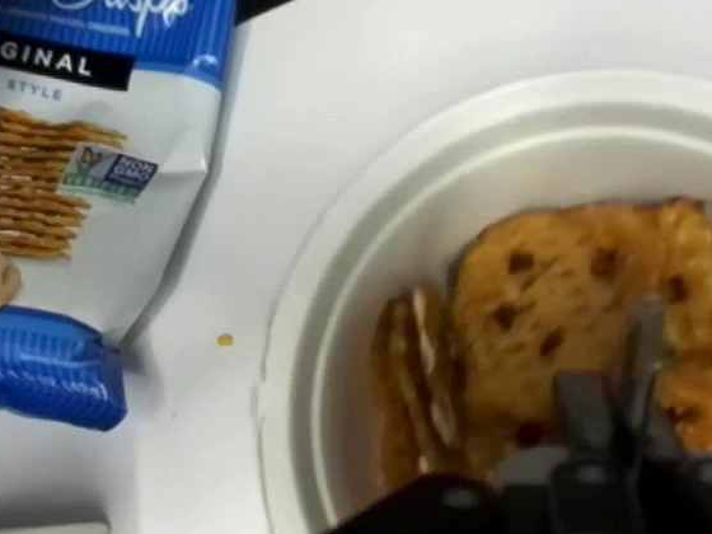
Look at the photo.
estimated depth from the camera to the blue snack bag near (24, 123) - 29.6 cm
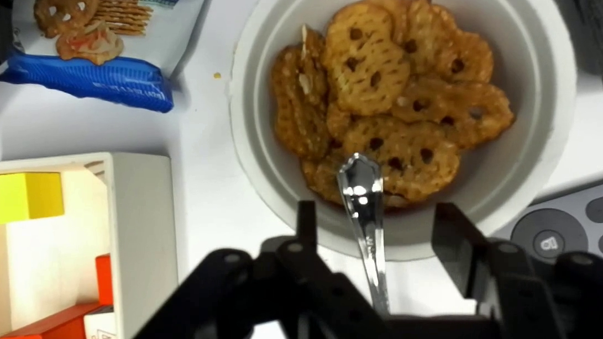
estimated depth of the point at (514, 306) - 9.0 cm
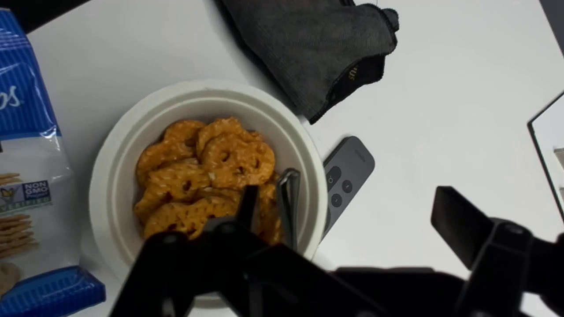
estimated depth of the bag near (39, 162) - 19.5 cm
